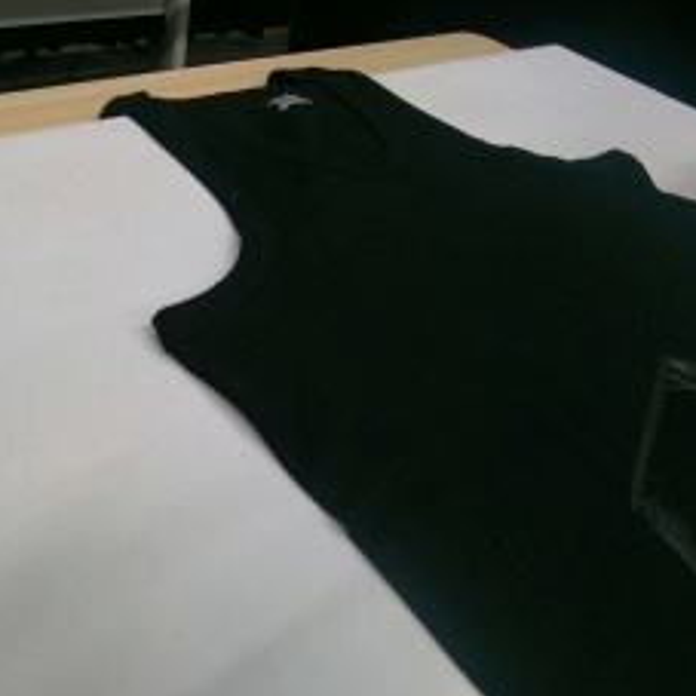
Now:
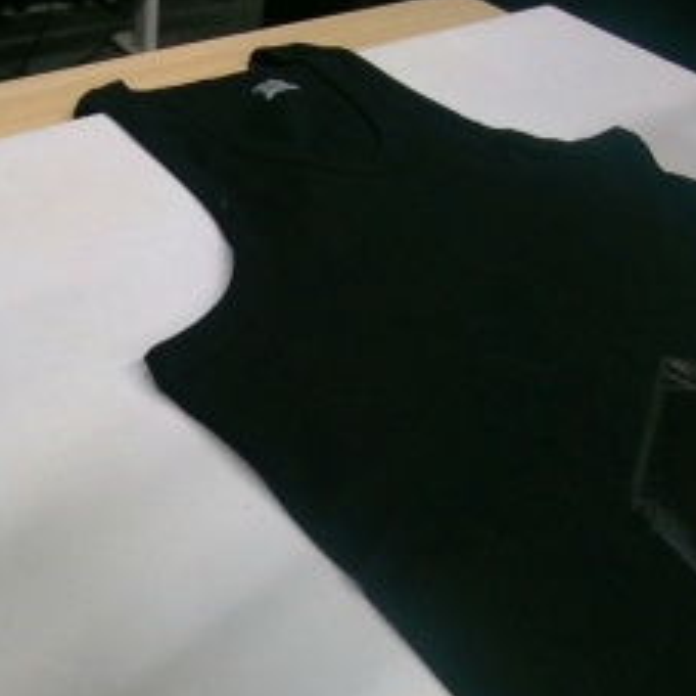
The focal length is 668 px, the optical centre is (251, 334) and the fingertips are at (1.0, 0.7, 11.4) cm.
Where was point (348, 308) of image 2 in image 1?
[347, 290]
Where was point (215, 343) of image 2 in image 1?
[220, 312]
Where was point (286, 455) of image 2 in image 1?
[282, 412]
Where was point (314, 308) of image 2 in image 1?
[315, 288]
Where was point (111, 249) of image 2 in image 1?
[127, 229]
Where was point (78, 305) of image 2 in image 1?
[93, 273]
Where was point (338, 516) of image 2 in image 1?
[332, 470]
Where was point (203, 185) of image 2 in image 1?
[216, 180]
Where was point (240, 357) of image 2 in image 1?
[243, 325]
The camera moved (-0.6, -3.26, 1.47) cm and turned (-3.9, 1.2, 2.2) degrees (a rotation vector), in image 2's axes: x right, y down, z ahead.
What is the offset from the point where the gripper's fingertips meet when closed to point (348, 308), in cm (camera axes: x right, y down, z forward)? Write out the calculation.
Same point in image 1: (347, 290)
Lens distortion: small
Without the rotation = (347, 290) rotated by (3.9, -1.2, -2.2) degrees = (331, 241)
Disparity in y = 241 - 308 = -67 px
Pixels from centre = 241 - 334 = -93 px
Depth = (focal length * move down - pixels from centre * move ahead) / disparity = (668 * (-3.26) - (-93) * 1.47) / (-67) = (-2177.68 - (-136.71)) / (-67) = -2040.97 / (-67) = 30.5 cm
Right of the camera = (x - centre x) * depth / focal length = (348 - 251) * 30.5 / 668 = 4.4 cm
Down from the camera = (y - centre y) * depth / focal length = (308 - 334) * 30.5 / 668 = -1.2 cm
From the fingertips = (right, down, depth) - fingertips = (4.4, -1.2, 30.5) - (1.0, 0.7, 11.4) = (3.4, -1.9, 19.1) cm
Would the fingertips close on that exact spot? no
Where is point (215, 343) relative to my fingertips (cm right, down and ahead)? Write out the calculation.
Same point in image 1: (220, 312)
Lens distortion: small
Without the rotation = (220, 312) rotated by (3.9, -1.2, -2.2) degrees = (204, 268)
Disparity in y = 268 - 343 = -75 px
Pixels from centre = 268 - 334 = -66 px
Depth = (focal length * move down - pixels from centre * move ahead) / disparity = (668 * (-3.26) - (-66) * 1.47) / (-75) = (-2177.68 - (-97.02)) / (-75) = -2080.66 / (-75) = 27.7 cm
Right of the camera = (x - centre x) * depth / focal length = (215 - 251) * 27.7 / 668 = -1.5 cm
Down from the camera = (y - centre y) * depth / focal length = (343 - 334) * 27.7 / 668 = 0.4 cm
From the fingertips = (right, down, depth) - fingertips = (-1.5, 0.4, 27.7) - (1.0, 0.7, 11.4) = (-2.5, -0.3, 16.3) cm
Would the fingertips close on that exact spot? no
